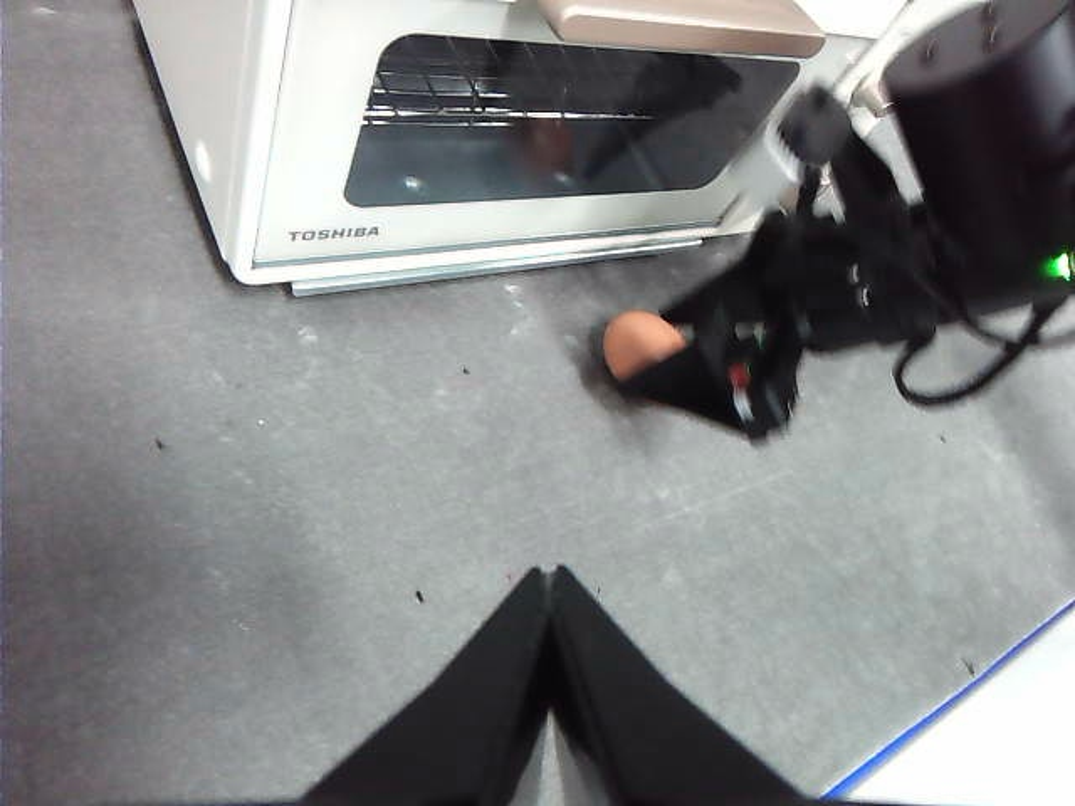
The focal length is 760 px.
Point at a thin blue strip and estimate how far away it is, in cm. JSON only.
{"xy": [882, 756], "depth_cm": 38.2}
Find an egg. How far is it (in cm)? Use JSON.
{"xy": [640, 340], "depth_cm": 40.6}
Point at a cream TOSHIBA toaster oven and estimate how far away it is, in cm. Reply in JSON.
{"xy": [375, 141], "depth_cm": 29.3}
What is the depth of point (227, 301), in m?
0.36
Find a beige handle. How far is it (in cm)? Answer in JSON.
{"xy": [707, 26], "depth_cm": 27.7}
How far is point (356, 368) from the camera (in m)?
0.37
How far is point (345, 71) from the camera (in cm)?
25.3
